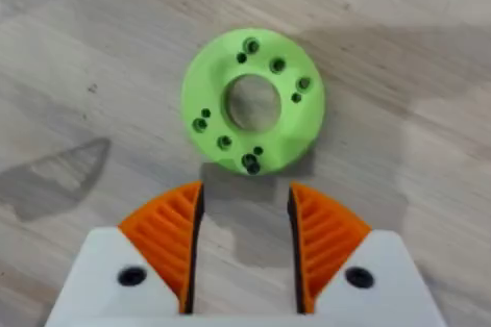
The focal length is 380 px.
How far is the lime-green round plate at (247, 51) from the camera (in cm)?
23.8
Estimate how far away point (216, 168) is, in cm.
27.2
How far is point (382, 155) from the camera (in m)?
0.25
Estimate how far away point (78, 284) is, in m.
0.14
